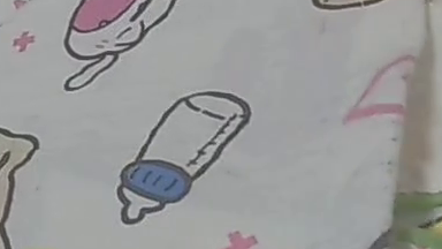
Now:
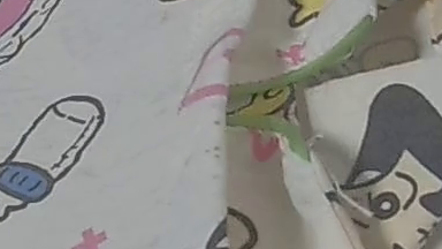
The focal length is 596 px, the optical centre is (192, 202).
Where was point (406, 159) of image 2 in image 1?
out of view
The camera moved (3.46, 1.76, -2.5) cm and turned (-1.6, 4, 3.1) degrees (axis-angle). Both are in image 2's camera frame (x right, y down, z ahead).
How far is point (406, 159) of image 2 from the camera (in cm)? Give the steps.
In image 1: out of view, so can't triangulate
Depth ≈ 11.8 cm
